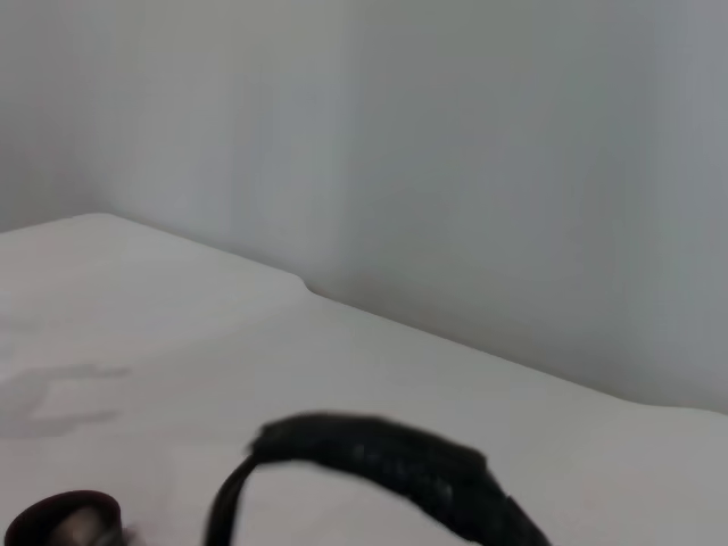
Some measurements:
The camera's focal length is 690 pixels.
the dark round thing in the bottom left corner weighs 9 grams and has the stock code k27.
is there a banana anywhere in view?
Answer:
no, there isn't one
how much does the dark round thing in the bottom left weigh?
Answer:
it weighs 9 grams.
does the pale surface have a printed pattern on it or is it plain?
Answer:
it's plain, with just some soft grey shadows on the left.
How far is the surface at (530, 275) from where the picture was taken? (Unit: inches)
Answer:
21.3
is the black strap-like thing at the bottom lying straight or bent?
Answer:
bent into an arch
